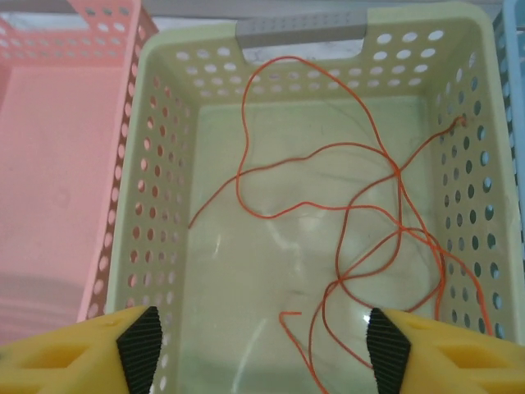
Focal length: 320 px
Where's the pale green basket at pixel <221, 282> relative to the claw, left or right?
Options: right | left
left
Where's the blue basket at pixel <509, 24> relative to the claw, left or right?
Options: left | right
right
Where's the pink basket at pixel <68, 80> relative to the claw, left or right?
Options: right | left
left
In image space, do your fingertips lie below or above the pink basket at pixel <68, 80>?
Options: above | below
below
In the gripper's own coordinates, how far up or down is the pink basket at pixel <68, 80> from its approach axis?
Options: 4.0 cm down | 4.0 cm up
4.0 cm up
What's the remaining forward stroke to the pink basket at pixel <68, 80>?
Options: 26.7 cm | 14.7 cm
26.7 cm
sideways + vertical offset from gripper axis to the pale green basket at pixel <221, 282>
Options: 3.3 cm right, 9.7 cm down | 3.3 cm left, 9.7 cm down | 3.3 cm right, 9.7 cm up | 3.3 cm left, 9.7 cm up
3.3 cm left, 9.7 cm down
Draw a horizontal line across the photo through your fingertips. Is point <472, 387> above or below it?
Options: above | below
below
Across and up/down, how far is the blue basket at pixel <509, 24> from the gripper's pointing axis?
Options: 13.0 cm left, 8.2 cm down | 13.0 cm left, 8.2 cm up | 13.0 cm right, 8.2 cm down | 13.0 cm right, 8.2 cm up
13.0 cm right, 8.2 cm up
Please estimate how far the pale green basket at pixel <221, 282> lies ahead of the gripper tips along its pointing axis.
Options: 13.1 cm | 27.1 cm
13.1 cm
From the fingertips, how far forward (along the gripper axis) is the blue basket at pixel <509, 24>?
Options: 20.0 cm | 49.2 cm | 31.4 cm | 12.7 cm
12.7 cm
